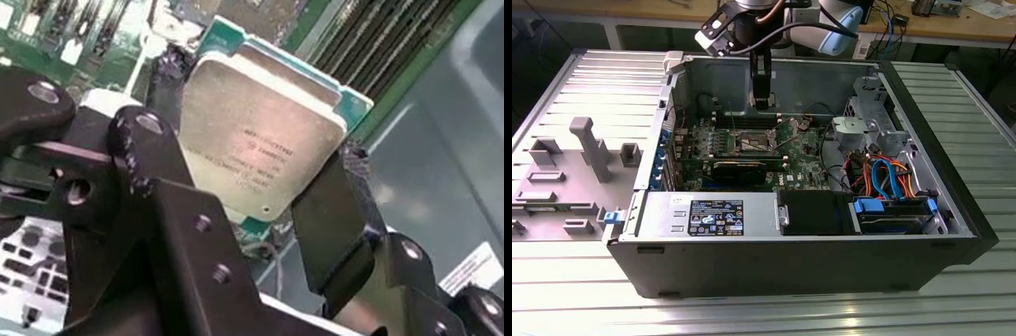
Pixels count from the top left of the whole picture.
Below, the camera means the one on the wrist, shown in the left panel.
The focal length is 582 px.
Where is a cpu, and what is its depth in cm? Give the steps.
Location: (259, 127)
Edge pixels: (181, 87), (321, 168)
Apparent size = sqrt((321 - 181)^2 + (168 - 87)^2) = 162 px
Physical size: about 4.2 cm
Depth = focal length * physical size / apparent size = 582 * 4.2 / 162 = 15.1 cm
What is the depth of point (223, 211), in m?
0.09
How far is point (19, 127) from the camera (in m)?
0.09
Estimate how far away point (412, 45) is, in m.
0.26
